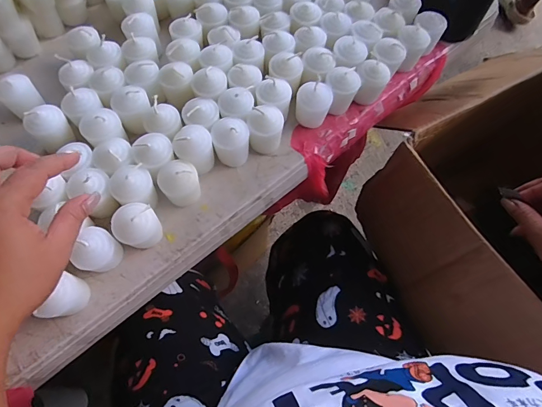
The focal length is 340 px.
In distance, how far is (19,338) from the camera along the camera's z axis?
0.973ft

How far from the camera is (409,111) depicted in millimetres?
508

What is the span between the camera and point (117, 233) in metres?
0.298

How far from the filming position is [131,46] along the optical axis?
38.0 centimetres

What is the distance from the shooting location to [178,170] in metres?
0.316

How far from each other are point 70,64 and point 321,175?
12.16 inches

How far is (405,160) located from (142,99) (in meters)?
0.323

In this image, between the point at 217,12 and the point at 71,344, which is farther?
the point at 217,12

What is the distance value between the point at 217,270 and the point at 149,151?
0.544 m

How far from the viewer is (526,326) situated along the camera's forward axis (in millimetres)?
369

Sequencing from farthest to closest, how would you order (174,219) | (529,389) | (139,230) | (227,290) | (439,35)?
(227,290)
(439,35)
(174,219)
(139,230)
(529,389)

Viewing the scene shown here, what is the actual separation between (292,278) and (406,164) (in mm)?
222

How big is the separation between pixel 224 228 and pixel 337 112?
0.188 m

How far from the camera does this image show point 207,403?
389 millimetres

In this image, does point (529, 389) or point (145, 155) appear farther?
point (145, 155)

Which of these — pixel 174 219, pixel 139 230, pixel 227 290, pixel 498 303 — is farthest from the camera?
pixel 227 290

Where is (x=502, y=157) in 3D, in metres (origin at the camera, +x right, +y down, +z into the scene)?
(0.414, -0.083, 0.623)

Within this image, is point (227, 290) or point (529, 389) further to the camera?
point (227, 290)

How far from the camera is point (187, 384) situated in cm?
40.2

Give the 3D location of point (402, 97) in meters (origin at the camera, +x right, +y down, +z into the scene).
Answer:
(0.169, -0.137, 0.445)

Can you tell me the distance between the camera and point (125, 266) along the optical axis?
327mm

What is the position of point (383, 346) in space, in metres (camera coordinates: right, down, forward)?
(0.133, 0.169, 0.411)

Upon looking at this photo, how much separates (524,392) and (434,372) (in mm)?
52
